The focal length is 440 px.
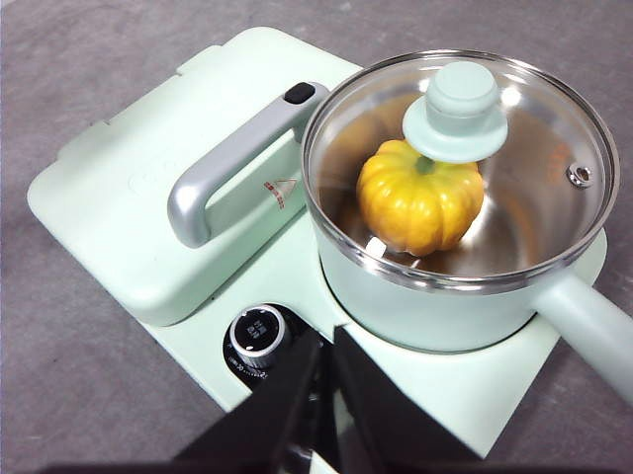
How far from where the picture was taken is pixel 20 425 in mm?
320

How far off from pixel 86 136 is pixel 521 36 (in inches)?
18.37

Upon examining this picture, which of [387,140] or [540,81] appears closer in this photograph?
[540,81]

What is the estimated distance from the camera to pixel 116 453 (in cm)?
30.3

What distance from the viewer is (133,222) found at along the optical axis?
0.977ft

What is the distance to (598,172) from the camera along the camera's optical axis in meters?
0.217

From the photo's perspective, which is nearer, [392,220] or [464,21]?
[392,220]

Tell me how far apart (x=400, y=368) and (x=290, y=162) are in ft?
0.510

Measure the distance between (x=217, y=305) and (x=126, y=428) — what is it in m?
0.112

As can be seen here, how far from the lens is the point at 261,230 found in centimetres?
30.5

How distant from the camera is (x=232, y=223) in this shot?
0.290 metres

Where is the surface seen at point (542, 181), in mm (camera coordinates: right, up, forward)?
(122, 30, 250)

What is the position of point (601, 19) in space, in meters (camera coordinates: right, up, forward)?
(0.321, 0.251, 0.515)

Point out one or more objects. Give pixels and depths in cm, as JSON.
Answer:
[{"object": "small steamer", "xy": [425, 307], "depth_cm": 21.4}, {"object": "lid", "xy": [534, 118], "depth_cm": 24.5}, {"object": "pumpkin", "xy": [420, 202], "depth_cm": 26.5}]

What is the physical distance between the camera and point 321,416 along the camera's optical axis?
0.810ft

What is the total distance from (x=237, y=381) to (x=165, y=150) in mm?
178

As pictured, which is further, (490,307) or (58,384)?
(58,384)

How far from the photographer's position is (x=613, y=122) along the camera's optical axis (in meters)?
0.425
